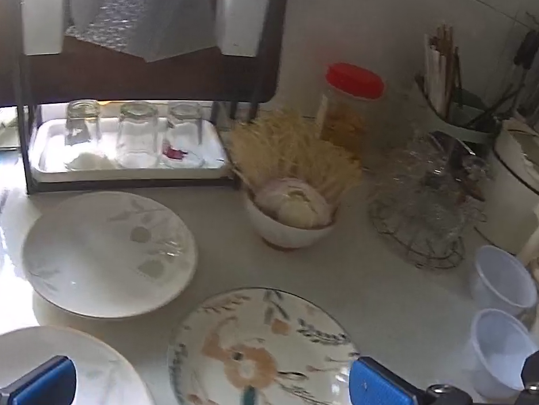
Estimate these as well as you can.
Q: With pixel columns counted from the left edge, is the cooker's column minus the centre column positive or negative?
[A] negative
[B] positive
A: [B]
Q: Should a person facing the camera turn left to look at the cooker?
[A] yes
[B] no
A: [A]
